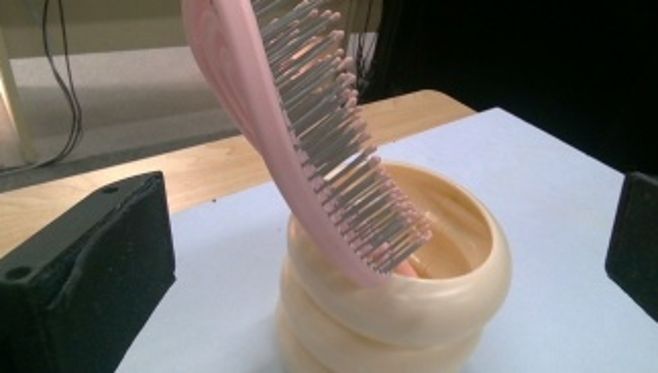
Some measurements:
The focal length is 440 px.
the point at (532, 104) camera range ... 1.12 m.
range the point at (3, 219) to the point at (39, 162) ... 1.29 m.
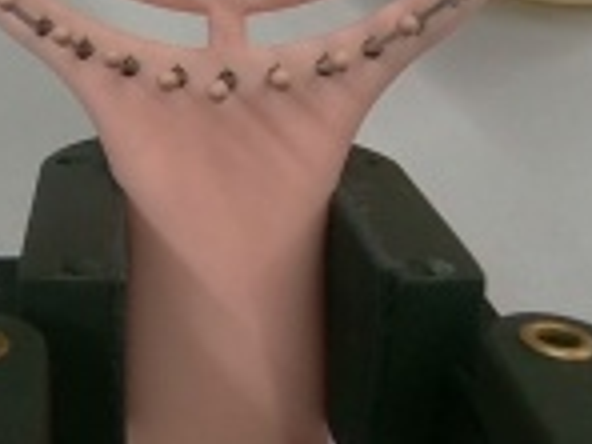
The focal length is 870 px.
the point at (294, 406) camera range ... 0.10 m.
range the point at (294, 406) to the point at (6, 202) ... 0.12 m.
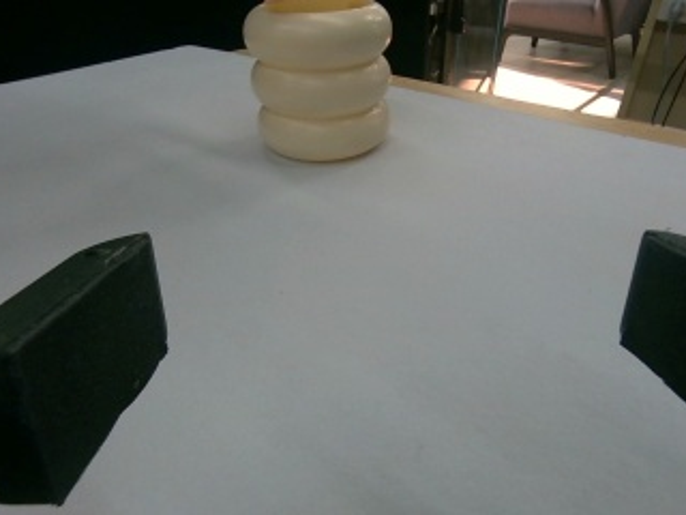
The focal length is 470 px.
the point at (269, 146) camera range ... 0.37 m.
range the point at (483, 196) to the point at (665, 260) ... 0.22 m.
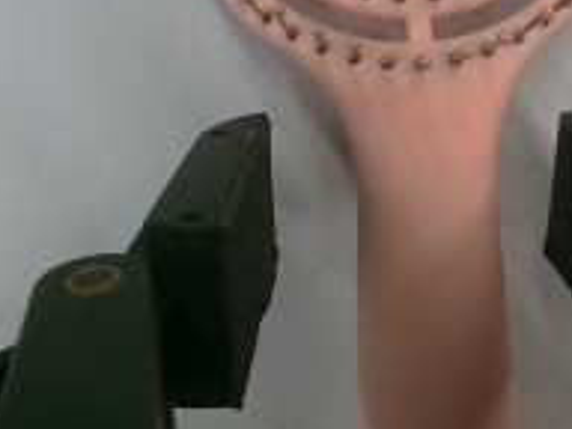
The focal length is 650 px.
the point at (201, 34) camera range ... 0.12 m.
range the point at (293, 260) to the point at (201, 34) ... 0.04 m.
